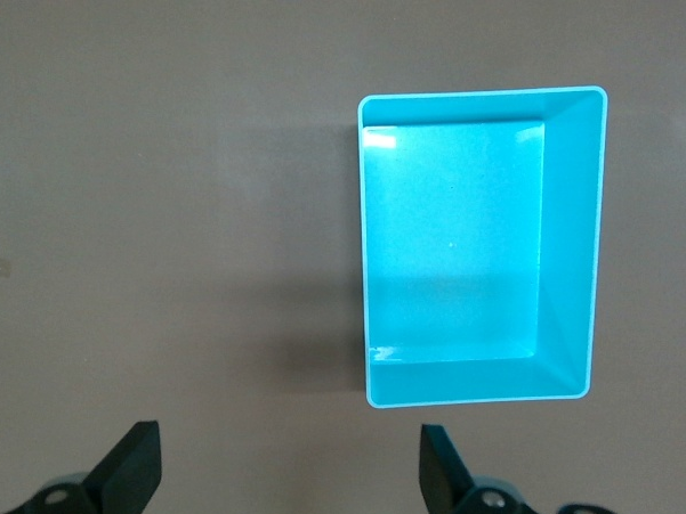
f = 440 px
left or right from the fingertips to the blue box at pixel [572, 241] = right
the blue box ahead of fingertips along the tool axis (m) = 0.328
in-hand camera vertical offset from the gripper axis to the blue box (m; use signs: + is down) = -0.060
